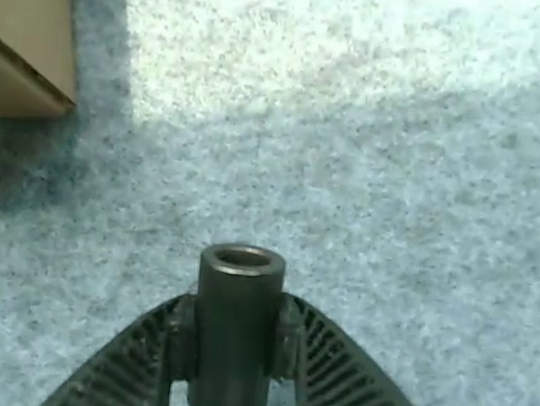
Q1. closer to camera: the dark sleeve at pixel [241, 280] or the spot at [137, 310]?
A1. the dark sleeve at pixel [241, 280]

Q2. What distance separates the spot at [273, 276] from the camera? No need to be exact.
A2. about 11 cm

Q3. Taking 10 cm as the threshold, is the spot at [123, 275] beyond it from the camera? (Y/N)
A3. Y

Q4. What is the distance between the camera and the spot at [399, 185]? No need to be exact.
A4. about 15 cm

